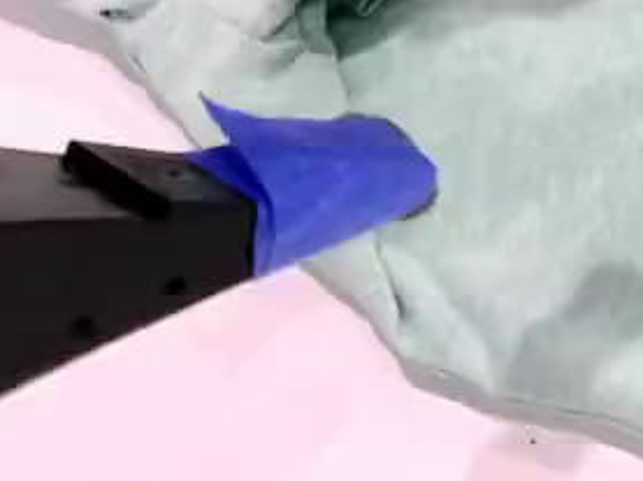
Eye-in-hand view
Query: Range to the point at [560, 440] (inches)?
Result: 5.2in
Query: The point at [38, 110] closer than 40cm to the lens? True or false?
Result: true
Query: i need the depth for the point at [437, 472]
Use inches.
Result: 5.6in
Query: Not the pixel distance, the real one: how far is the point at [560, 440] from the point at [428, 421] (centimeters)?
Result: 2.1cm
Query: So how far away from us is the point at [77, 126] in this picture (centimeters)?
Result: 21.9cm
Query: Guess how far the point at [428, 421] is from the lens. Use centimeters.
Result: 14.5cm
